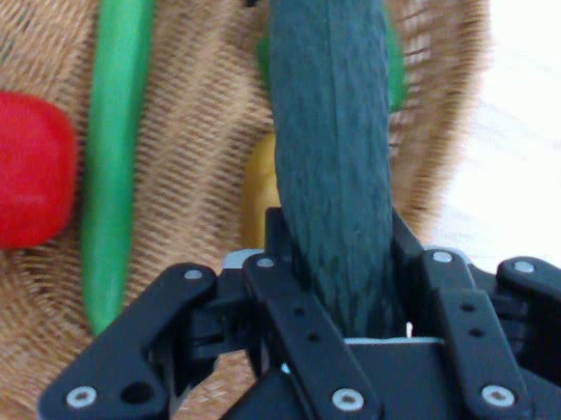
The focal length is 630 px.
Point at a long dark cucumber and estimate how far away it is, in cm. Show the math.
Location: (329, 51)
Edge pixels: (276, 133), (387, 126)
Size in the image = sqrt((387 - 276)^2 + (133 - 126)^2) = 111 px
Physical size: about 2.9 cm
Depth = focal length * physical size / size in the image = 630 * 2.9 / 111 = 16.5 cm
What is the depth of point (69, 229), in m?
0.350
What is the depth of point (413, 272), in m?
0.151
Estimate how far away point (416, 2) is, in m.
0.375
